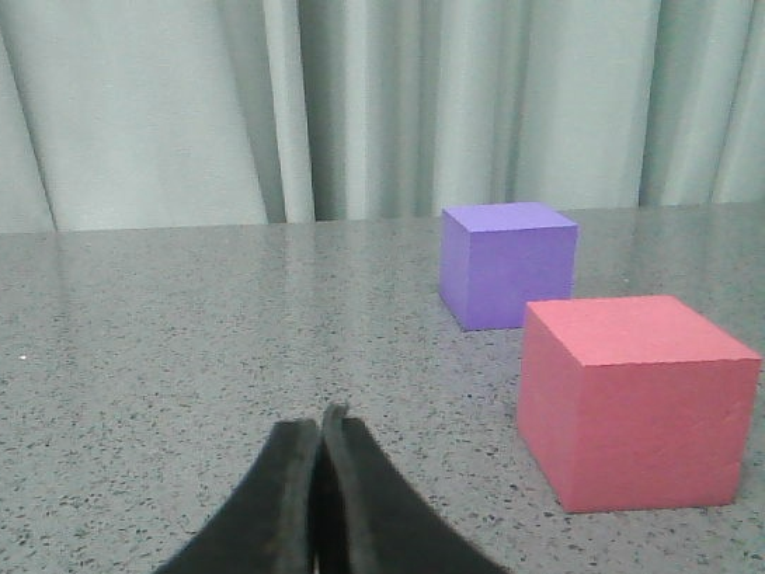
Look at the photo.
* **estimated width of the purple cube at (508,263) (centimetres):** 8.2
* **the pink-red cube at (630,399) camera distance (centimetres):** 22.9
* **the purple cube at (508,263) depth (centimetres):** 38.2
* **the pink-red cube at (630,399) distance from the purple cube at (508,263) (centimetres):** 16.2
